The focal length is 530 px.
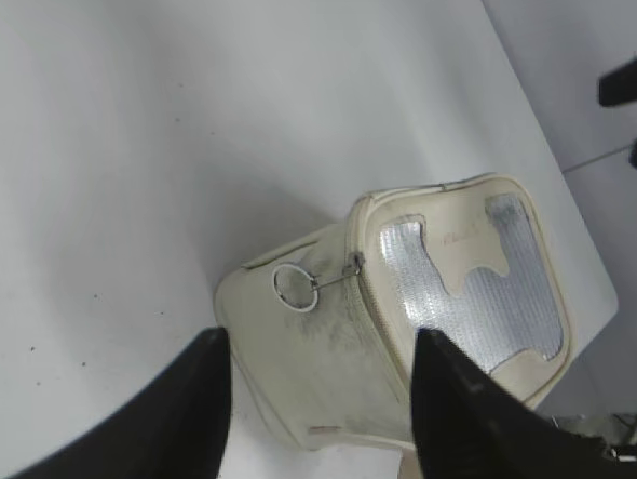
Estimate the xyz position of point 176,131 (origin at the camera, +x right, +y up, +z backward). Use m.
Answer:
(-0.102, 0.078, -0.378)

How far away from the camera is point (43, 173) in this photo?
31.3 cm

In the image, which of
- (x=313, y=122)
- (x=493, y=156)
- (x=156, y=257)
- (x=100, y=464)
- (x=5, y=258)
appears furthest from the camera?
(x=493, y=156)

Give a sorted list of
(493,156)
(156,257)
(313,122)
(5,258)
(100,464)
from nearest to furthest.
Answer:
(100,464)
(5,258)
(156,257)
(313,122)
(493,156)

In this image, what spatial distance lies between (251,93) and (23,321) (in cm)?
24.3

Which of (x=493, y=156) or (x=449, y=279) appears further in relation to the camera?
(x=493, y=156)

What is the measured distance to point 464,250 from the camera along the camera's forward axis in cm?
32.1

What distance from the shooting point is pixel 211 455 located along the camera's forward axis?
4.01 inches

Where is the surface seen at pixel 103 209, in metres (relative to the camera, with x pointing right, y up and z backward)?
(-0.134, 0.019, -0.330)

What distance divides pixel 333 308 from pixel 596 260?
24.12 inches

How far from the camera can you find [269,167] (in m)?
0.424

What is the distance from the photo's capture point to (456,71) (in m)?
0.653

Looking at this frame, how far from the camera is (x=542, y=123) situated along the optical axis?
2.561ft

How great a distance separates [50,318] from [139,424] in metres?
0.247

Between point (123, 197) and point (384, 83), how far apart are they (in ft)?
1.050

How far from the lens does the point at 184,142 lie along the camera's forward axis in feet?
1.248

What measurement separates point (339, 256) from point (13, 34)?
247 millimetres

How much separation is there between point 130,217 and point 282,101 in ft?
0.588

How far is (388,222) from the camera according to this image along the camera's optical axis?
0.934 ft

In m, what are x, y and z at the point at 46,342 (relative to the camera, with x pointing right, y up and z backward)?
(-0.147, -0.056, -0.290)

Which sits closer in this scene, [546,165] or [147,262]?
[147,262]

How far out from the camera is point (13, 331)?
0.924 ft

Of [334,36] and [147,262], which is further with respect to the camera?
[334,36]
